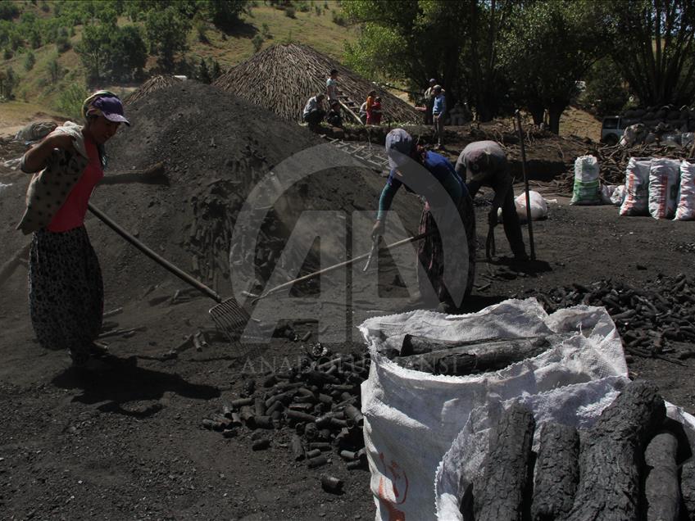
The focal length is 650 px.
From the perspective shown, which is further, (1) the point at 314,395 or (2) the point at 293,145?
(2) the point at 293,145

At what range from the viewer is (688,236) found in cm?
892

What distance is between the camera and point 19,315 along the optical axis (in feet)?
22.2

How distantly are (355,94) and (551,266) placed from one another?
12.5 m

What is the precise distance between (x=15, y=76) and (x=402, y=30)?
24.4 metres

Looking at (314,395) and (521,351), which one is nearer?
(521,351)

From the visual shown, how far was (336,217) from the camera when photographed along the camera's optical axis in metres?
7.64

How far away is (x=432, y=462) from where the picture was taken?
2442 mm

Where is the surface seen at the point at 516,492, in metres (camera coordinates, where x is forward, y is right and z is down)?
(2.01, 0.52, 0.71)

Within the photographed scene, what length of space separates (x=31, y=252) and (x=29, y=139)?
673 centimetres

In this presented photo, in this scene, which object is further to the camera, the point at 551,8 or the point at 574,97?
the point at 574,97

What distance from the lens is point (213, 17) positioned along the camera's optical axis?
152 feet

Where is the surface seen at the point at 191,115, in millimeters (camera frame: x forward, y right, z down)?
(8446, -2013, -1876)

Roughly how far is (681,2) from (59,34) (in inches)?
1564

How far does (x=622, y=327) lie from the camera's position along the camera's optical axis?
5.47 meters

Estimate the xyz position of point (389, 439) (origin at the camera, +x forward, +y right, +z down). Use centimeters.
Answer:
(260, 17, 71)

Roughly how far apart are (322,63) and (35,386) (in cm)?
1559

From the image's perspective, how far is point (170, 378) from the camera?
4979 millimetres

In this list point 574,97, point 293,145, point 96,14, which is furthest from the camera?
point 96,14

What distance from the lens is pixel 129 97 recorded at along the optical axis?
44.8 feet

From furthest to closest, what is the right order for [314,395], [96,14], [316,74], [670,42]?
[96,14] → [670,42] → [316,74] → [314,395]

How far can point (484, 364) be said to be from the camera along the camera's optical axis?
9.35 ft

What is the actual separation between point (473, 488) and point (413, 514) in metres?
0.55
